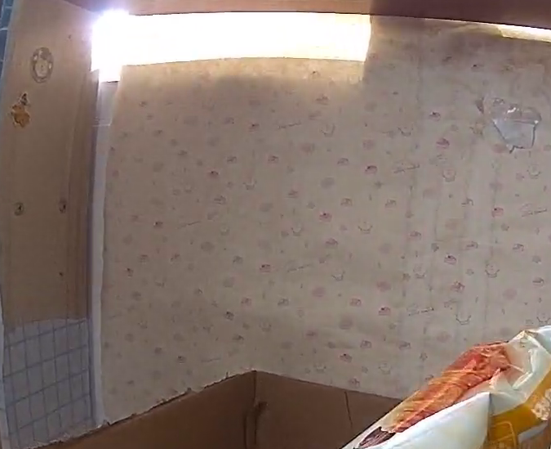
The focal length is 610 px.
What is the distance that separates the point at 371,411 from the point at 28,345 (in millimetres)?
303

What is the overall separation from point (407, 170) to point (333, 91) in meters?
0.093

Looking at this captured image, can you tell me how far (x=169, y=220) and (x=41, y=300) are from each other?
5.41 inches

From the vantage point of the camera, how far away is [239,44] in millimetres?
535

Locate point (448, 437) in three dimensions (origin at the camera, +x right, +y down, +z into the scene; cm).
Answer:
(3.9, 4.8, 12.8)

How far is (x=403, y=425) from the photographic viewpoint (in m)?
0.138

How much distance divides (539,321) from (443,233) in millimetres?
107

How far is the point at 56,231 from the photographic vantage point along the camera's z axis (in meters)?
0.534

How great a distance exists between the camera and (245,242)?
1.754ft

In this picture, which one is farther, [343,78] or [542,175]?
[343,78]

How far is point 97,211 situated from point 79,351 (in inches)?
5.31

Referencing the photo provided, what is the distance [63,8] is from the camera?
19.93 inches

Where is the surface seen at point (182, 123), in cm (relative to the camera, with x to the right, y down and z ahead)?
(-8.7, -9.3, 55.2)

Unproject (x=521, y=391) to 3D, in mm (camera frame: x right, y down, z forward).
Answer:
(63, 42, 143)

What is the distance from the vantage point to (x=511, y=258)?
18.22 inches

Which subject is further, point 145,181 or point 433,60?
point 145,181

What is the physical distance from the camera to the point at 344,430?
0.491 meters

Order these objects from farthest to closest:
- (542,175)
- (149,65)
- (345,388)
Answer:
(149,65) > (345,388) > (542,175)

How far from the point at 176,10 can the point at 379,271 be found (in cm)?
30.0

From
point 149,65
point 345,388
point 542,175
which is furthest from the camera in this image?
point 149,65

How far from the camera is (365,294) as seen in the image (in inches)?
19.71

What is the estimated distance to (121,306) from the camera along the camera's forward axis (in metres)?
0.575

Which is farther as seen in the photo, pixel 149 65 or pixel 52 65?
pixel 149 65
